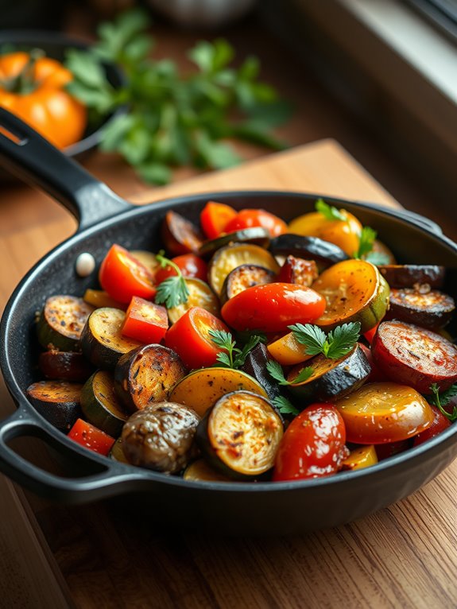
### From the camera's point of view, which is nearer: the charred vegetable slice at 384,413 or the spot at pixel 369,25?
charred vegetable slice at 384,413

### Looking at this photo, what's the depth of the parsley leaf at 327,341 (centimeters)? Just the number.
64.9

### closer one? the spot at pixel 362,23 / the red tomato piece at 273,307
red tomato piece at 273,307

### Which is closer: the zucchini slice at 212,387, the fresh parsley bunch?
zucchini slice

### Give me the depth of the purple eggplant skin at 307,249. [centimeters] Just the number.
70.9

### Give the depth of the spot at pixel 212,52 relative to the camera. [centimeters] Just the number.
108.9

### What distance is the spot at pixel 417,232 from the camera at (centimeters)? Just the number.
74.6

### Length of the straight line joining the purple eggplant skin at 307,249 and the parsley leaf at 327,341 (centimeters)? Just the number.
8.1

